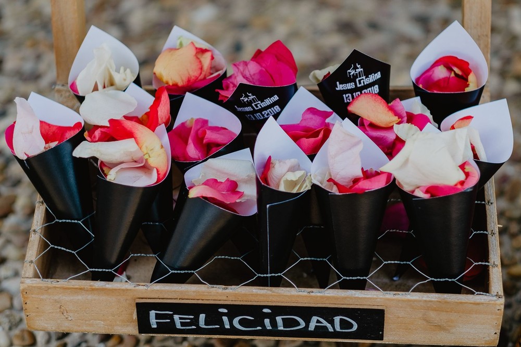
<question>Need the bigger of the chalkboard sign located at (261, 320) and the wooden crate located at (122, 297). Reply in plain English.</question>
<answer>The wooden crate is physically larger.</answer>
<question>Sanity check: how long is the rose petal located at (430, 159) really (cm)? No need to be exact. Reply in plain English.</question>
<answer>I'd say 7 centimetres.</answer>
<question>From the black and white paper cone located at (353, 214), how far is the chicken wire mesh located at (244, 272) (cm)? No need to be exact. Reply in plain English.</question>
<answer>Roughly 16 centimetres.</answer>
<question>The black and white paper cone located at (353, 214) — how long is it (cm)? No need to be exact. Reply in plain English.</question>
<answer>It's about 13 centimetres long.</answer>
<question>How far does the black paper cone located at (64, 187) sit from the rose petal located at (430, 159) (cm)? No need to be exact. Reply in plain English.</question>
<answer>About 31 centimetres apart.</answer>
